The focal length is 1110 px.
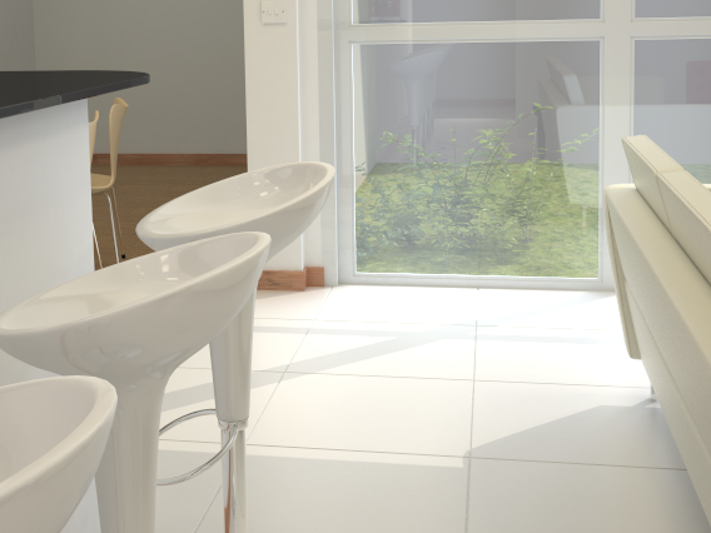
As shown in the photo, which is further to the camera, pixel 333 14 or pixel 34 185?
pixel 333 14

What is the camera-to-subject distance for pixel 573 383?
4.13 meters

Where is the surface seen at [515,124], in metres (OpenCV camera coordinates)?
(0.75, -0.67, 5.26)

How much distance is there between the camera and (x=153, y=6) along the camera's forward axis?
9.39 m

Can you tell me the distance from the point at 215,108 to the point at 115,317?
821 cm

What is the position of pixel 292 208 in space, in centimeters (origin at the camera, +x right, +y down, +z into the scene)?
(-13, -12, 225)

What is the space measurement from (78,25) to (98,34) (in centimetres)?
20

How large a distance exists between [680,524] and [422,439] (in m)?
0.84

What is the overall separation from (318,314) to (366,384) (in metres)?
0.94

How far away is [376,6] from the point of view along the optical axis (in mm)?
5210

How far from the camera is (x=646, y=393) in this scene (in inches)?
159

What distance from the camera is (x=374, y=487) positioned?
328 centimetres

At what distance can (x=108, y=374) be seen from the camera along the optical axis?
5.29 ft

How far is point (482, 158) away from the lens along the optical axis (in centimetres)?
532

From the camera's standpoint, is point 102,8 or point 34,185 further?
point 102,8

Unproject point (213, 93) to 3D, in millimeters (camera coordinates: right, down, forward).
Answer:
(-1233, -1501, 9498)

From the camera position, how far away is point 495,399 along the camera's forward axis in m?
3.97

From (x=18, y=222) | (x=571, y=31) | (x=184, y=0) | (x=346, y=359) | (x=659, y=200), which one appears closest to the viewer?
(x=18, y=222)

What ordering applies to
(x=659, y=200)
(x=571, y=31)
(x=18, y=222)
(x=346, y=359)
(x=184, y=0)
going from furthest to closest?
1. (x=184, y=0)
2. (x=571, y=31)
3. (x=346, y=359)
4. (x=659, y=200)
5. (x=18, y=222)

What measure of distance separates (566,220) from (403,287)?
2.74ft

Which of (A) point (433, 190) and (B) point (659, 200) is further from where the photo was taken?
(A) point (433, 190)

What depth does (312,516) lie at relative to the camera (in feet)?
10.2

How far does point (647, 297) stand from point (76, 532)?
5.05 ft
